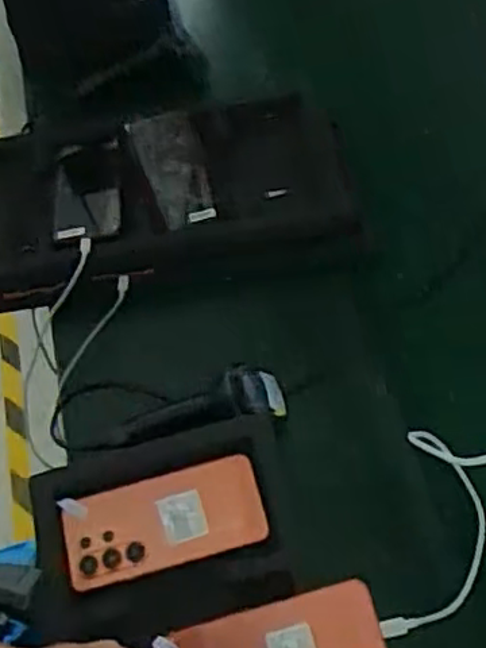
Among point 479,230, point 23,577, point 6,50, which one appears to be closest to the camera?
point 23,577

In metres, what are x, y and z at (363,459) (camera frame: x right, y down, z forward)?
(0.125, 0.140, 0.823)

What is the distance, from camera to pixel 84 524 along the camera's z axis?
67.8 cm

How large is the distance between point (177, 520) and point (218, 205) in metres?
0.40

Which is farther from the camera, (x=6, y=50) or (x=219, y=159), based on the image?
(x=6, y=50)

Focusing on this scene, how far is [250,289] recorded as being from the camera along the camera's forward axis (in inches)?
35.10

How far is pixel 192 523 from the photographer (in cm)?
67.5

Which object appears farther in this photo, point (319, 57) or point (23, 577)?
point (319, 57)

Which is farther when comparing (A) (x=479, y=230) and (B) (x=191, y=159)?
(B) (x=191, y=159)

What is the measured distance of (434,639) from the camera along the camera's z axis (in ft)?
1.96

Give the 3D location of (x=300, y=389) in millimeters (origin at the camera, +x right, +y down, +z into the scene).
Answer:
(63, 71, 865)

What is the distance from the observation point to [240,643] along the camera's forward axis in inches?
24.41

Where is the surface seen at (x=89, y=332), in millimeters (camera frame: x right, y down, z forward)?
(-172, 10, 874)

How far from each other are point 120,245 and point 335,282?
9.83 inches

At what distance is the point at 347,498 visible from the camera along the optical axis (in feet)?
2.68

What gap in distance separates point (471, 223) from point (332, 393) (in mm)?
236

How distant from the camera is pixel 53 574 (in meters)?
0.66

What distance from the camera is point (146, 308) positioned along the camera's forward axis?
88.7cm

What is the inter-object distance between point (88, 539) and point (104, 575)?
0.109 feet

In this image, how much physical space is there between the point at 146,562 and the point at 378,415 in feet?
0.98

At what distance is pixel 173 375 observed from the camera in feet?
2.88

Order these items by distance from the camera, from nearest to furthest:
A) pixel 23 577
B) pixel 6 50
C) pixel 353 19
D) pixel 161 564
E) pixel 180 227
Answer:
pixel 23 577
pixel 161 564
pixel 180 227
pixel 353 19
pixel 6 50

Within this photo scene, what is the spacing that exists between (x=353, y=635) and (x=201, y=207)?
0.51m
